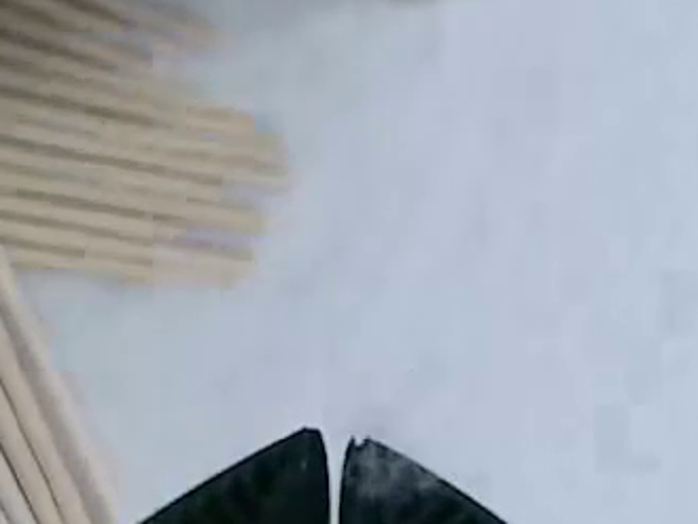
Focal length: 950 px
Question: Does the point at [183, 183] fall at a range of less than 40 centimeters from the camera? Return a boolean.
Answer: True

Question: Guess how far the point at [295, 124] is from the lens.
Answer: Approximately 25.2 centimeters

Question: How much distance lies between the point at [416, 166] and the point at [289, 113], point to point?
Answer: Approximately 3.7 centimeters

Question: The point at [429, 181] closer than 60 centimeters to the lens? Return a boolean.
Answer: True

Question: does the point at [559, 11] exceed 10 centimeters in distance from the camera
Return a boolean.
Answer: True

